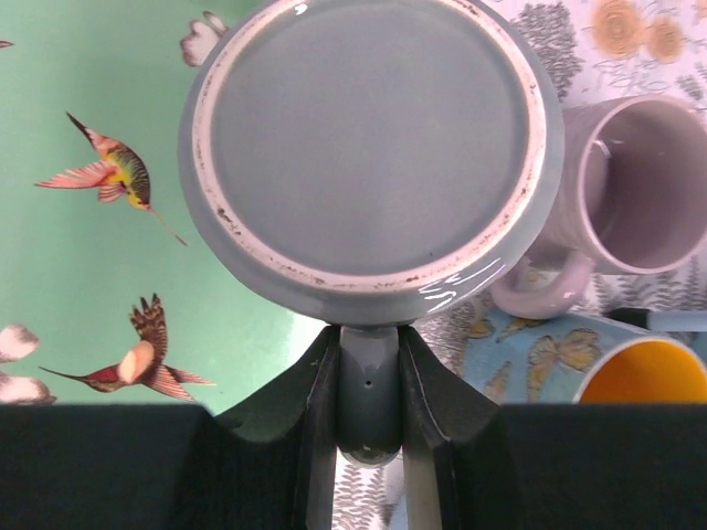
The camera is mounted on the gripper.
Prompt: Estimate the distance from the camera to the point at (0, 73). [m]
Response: I'd say 0.238 meters.

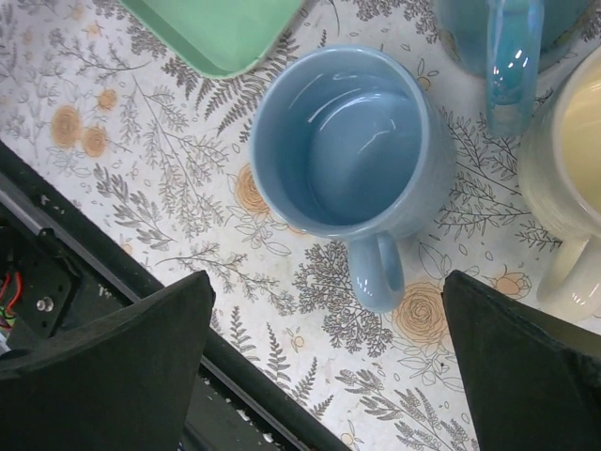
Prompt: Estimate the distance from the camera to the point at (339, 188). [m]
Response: I'd say 0.274 meters.

